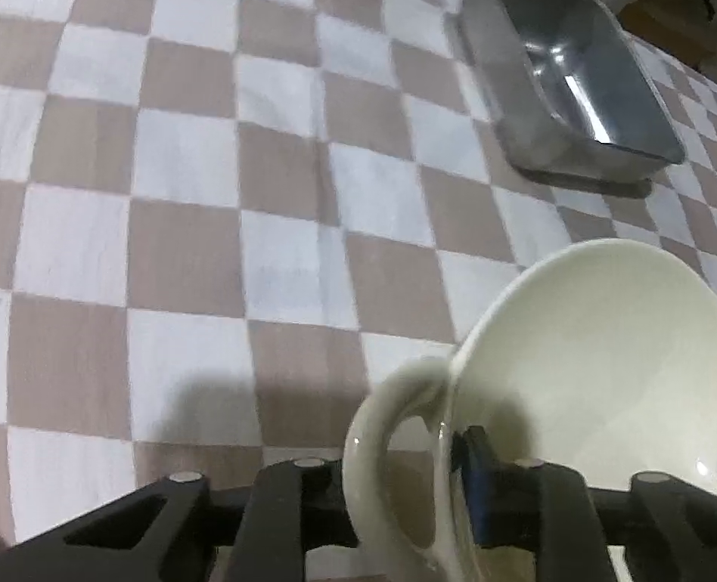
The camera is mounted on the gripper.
How far away does the spot at (451, 235) sit from the point where this was shot, in inches? Just the number.
Answer: 8.9
delta depth the spot at (223, 32) vs the spot at (692, 547), in inches? Just the number.
Answer: 6.4
Note to self: check how much farther the spot at (445, 45) is from the camera than the spot at (290, 402). [inches] Just the number.
Answer: 4.3
Which one's nearer, the spot at (190, 164) or the spot at (78, 401)?
Answer: spot at (78, 401)
